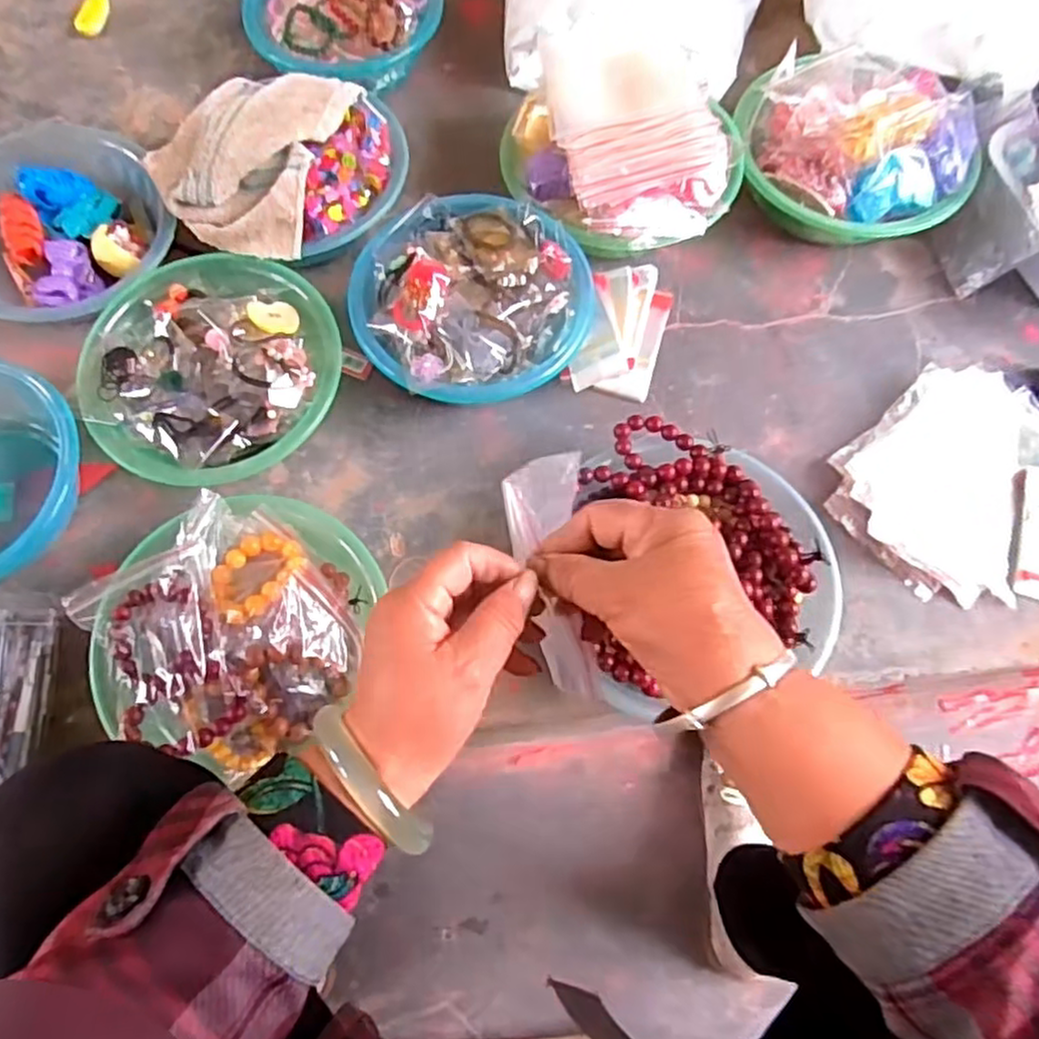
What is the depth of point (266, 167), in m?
0.674
